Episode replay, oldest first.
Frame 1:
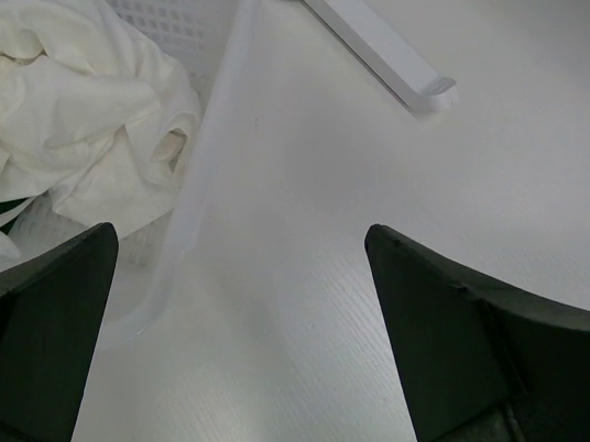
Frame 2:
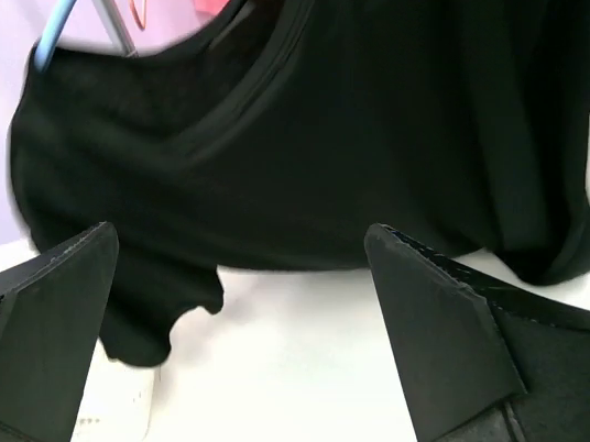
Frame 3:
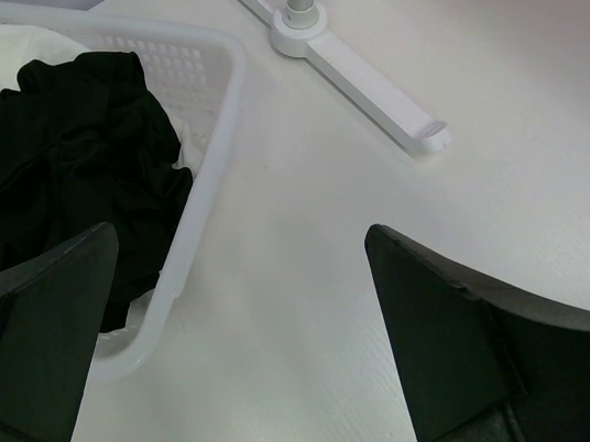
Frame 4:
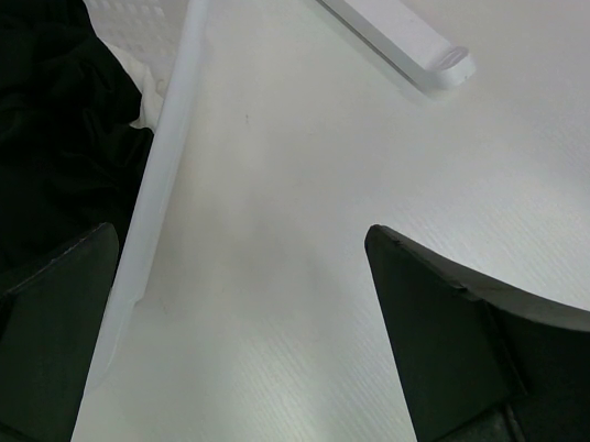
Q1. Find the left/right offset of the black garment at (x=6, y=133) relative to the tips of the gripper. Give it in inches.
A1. left 4.9

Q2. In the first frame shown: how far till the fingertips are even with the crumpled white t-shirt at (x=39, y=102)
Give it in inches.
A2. 5.1

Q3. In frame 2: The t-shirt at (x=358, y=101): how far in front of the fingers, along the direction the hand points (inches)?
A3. 4.5

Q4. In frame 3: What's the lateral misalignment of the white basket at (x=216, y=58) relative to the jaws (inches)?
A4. left 1.1

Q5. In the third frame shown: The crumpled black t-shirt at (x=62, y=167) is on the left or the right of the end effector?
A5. left

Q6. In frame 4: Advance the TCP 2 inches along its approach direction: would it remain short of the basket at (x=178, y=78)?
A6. Yep

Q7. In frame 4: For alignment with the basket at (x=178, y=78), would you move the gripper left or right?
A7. left

